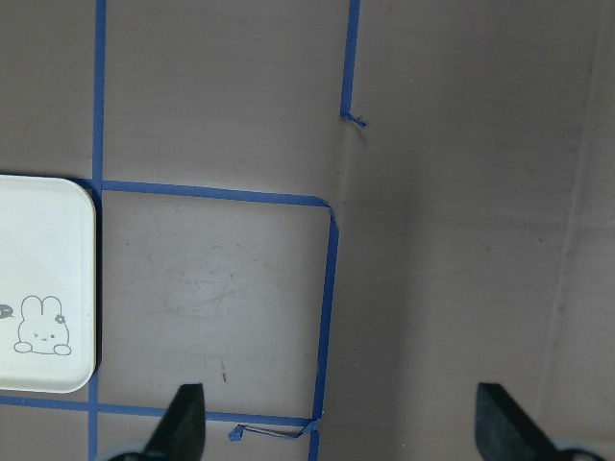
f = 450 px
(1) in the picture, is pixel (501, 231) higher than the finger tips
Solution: Yes.
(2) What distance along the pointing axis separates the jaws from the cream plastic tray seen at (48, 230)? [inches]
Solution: Around 11.5 in forward.
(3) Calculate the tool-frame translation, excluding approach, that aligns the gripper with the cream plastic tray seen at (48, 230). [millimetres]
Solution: Move the gripper 279 mm to the left and 27 mm up.
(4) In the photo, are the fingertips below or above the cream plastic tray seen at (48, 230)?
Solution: The fingertips appear below the cream plastic tray seen at (48, 230) in the photo.
